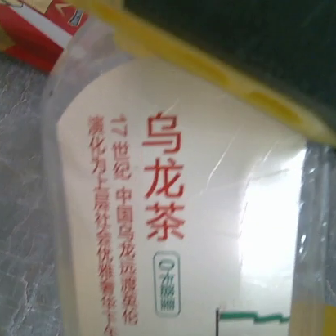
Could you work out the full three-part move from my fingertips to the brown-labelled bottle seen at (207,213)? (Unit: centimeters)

To get to the brown-labelled bottle seen at (207,213): 1.2 cm to the right, 4.4 cm up and 1.8 cm back.

